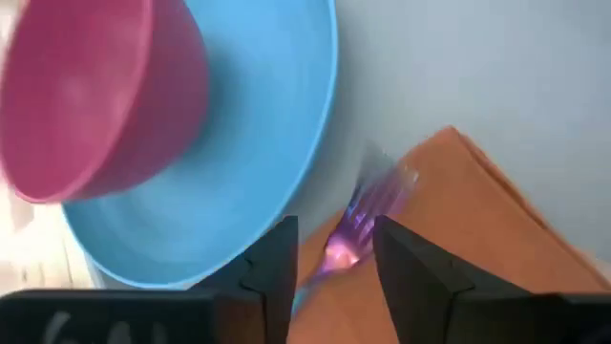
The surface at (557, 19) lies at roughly 13.9 cm from the camera.
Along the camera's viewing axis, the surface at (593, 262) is 12.3 cm out.
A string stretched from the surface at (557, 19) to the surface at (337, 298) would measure 16.7 cm.
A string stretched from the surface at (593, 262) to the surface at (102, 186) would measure 21.9 cm.
